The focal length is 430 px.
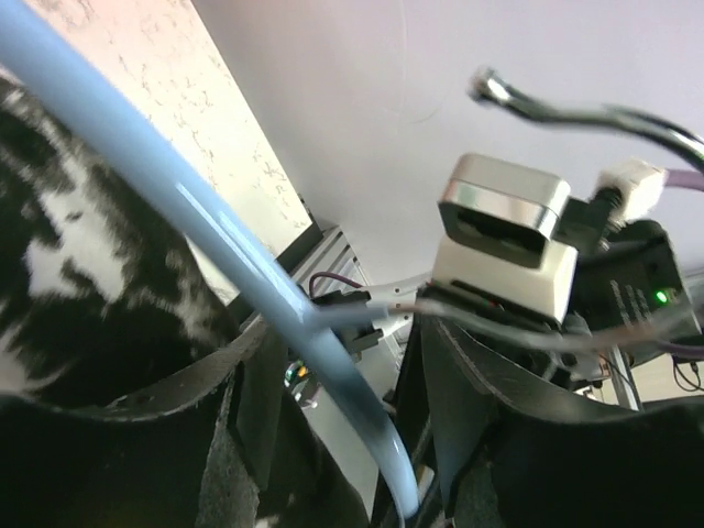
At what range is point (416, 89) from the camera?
658 mm

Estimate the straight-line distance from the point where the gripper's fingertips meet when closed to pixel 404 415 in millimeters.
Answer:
57

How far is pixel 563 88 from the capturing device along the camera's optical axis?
60.4cm

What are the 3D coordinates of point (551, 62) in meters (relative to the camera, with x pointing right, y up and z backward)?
(0.269, 0.283, -0.593)

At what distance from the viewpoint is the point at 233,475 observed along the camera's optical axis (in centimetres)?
8.2

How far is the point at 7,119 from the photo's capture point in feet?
0.34

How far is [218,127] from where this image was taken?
2.030ft

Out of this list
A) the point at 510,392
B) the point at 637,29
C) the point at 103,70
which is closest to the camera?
the point at 510,392

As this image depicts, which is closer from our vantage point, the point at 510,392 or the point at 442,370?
the point at 510,392

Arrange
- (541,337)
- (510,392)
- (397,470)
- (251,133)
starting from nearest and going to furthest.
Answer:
(510,392)
(397,470)
(541,337)
(251,133)

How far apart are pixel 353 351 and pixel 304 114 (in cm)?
42.4

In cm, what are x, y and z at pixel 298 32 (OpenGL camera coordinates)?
(-9.3, 36.0, -66.2)

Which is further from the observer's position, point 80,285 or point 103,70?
point 103,70

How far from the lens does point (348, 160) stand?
738 millimetres

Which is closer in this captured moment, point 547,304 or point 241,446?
point 241,446

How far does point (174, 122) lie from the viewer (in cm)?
54.5

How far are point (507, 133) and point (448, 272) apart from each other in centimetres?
53.5

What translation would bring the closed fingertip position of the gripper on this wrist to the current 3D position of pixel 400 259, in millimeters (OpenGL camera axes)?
(81, 30, -657)

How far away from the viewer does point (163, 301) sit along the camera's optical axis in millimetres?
132

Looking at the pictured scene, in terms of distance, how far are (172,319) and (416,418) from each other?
0.10 m

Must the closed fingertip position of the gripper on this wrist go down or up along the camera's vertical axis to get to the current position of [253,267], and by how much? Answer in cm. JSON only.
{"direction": "up", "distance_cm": 1.8}

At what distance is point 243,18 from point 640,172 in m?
0.69

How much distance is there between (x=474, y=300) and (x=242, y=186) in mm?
511

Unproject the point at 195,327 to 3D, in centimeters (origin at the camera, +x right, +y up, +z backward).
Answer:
(-5.4, -2.0, -14.1)

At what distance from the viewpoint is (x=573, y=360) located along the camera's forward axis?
177mm

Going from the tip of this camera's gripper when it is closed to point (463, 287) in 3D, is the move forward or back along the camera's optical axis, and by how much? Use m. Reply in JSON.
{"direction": "forward", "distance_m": 0.045}

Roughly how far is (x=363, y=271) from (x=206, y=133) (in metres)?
0.39
